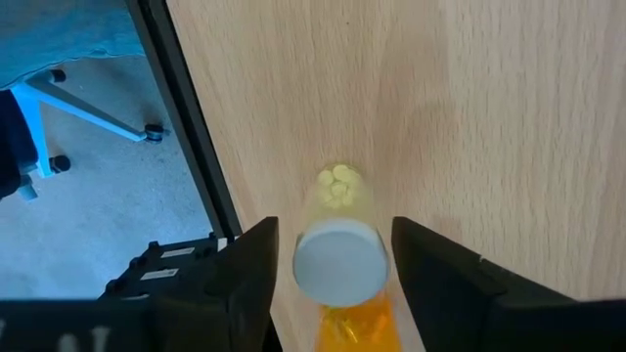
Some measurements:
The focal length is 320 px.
<question>Determine the additional camera distance of the shelf at pixel (469, 108) over the orange bottle at pixel (340, 262).
1) 8.6 cm
2) 4.0 cm
3) 5.9 cm
4) 2.7 cm</question>
<answer>2</answer>
<question>Determine the additional camera distance of point (143, 183) over point (342, 303).
1) 107.7 cm
2) 223.0 cm</question>
<answer>1</answer>
<question>Determine the additional camera distance of point (374, 42) over point (308, 278).
1) 3.3 cm
2) 2.0 cm</question>
<answer>1</answer>
<question>Determine the additional camera distance of point (166, 254) over point (314, 139).
1) 13.6 cm
2) 6.7 cm
3) 3.3 cm
4) 27.6 cm</question>
<answer>4</answer>
<question>camera to point (345, 154) distance pls
1) 26.6 cm
2) 13.6 cm
3) 6.9 cm</question>
<answer>2</answer>
<question>What is the direct line distance between the shelf at pixel (469, 108) and point (345, 154)?
1) 5.2 cm
2) 2.8 cm</question>
<answer>1</answer>
<question>Measure the straight-line distance from the orange bottle at pixel (340, 262) to point (374, 42).
1) 37.9 cm
2) 22.7 cm
3) 8.2 cm
4) 13.7 cm</question>
<answer>3</answer>
